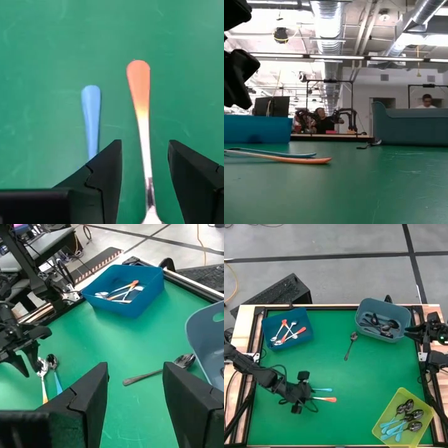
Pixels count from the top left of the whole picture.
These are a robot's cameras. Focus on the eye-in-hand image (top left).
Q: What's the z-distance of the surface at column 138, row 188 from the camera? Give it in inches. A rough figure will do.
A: around 6 inches
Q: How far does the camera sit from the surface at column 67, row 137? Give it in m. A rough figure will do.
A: around 0.17 meters
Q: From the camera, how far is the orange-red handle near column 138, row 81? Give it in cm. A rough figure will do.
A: around 19 centimeters
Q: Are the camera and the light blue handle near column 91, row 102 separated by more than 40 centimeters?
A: no
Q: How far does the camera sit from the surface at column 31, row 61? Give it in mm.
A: around 214 millimeters
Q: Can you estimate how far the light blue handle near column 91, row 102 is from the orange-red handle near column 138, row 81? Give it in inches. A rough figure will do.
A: around 2 inches
